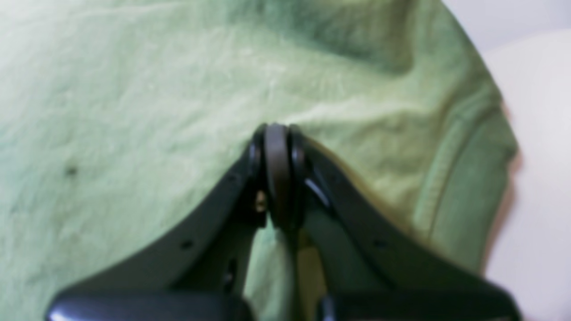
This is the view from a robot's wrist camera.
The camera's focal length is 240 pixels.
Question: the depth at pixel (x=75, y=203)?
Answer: Roughly 137 mm from the viewpoint.

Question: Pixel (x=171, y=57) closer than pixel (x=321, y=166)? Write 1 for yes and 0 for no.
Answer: 0

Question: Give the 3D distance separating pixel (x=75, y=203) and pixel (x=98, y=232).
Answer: Around 24 mm.

